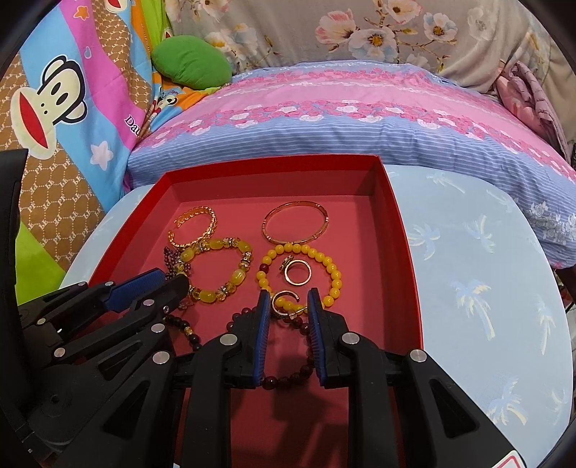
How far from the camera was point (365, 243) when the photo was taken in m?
0.179

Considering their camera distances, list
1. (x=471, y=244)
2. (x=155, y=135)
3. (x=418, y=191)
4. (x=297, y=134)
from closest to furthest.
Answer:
(x=471, y=244) < (x=418, y=191) < (x=297, y=134) < (x=155, y=135)

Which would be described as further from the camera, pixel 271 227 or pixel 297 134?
pixel 297 134

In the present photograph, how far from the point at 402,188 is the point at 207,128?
0.334 meters

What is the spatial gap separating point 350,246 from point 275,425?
0.474 ft

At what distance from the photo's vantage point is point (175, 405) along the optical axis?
0.053m

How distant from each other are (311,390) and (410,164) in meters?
0.297

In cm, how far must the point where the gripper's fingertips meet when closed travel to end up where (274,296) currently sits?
3.1

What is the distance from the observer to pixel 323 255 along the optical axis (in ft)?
0.564

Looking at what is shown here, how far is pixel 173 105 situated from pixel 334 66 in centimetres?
64.3

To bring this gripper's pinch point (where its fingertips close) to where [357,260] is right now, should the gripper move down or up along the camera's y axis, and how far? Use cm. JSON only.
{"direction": "up", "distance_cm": 2.2}

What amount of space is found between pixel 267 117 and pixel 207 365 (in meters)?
0.372

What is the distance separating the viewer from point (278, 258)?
183mm

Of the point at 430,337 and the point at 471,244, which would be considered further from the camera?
the point at 471,244

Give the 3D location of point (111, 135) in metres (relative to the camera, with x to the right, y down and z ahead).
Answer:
(-0.362, -0.217, 0.306)

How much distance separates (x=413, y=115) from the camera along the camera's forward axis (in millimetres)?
294

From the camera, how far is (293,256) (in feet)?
0.599

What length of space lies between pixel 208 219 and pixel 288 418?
20.1 cm

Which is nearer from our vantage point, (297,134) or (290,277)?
(290,277)

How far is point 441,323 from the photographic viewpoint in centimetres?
12.2

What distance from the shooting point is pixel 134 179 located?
379 millimetres

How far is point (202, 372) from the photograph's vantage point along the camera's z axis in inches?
2.27

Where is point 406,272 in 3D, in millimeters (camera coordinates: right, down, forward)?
(64, 17, 109)

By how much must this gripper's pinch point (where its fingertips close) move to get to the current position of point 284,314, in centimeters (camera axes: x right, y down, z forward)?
(-0.4, 1.2, 1.6)

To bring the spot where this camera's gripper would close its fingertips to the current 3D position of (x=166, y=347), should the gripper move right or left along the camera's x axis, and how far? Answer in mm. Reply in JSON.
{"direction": "left", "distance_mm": 53}

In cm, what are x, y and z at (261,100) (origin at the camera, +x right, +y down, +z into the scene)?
(-6.1, -31.6, 42.3)

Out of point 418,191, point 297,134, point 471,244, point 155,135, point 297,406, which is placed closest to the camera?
point 297,406
